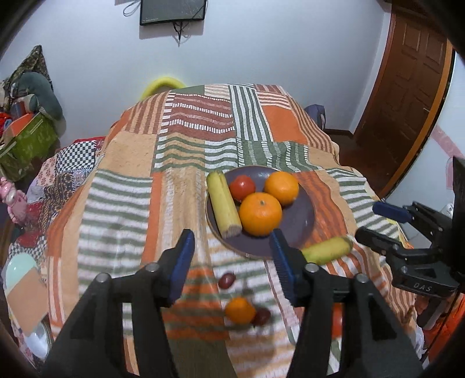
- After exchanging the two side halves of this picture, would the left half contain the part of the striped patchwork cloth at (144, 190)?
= no
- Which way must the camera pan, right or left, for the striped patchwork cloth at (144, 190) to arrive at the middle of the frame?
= left
